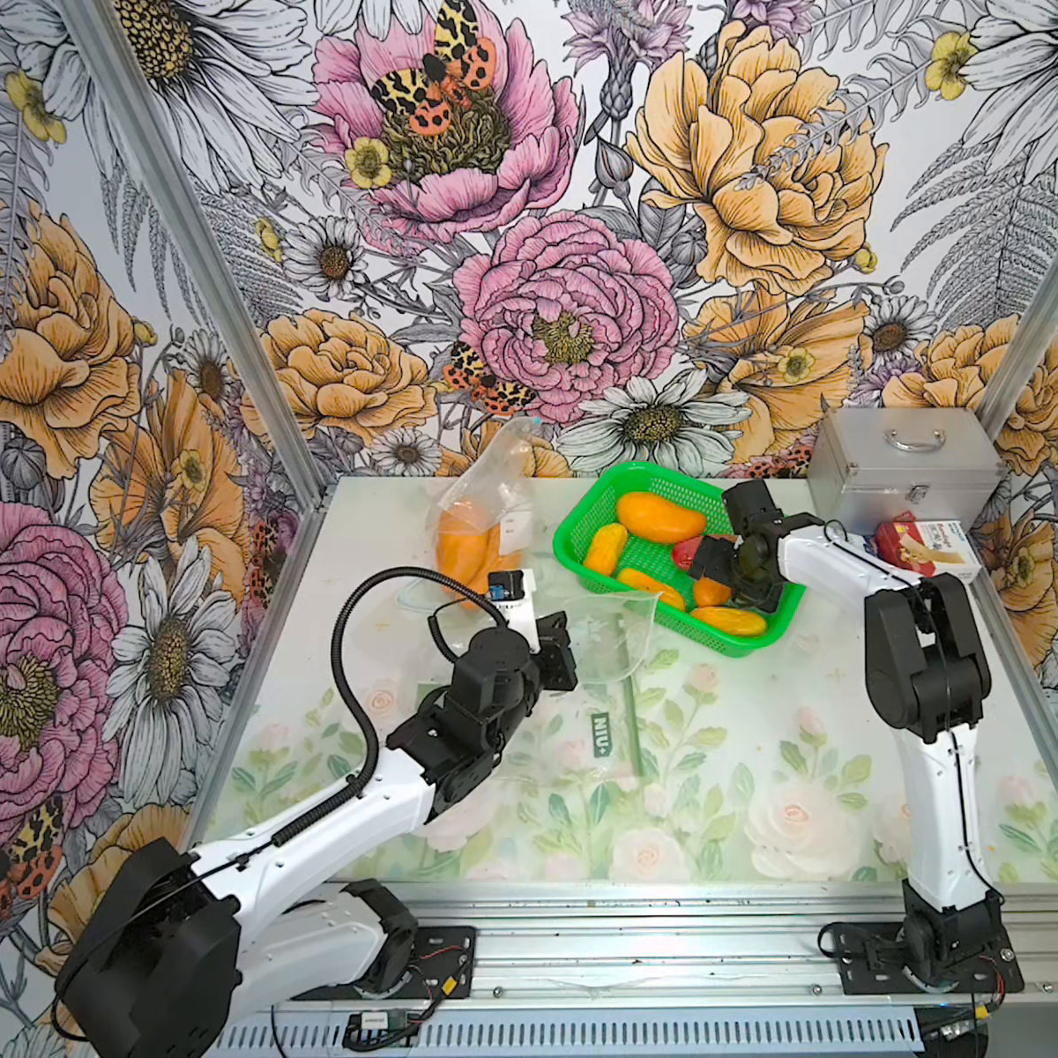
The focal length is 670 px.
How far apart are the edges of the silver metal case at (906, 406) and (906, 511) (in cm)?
19.0
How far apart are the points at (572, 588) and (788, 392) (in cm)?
48.7
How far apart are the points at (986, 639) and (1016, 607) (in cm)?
10.9
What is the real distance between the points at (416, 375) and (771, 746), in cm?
79.0
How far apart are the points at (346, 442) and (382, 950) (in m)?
0.842
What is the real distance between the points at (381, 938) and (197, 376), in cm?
76.5
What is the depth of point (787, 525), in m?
0.800
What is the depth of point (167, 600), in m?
0.865
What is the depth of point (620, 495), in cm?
114.8
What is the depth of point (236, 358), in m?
1.020
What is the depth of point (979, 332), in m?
1.043
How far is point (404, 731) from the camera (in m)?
0.607
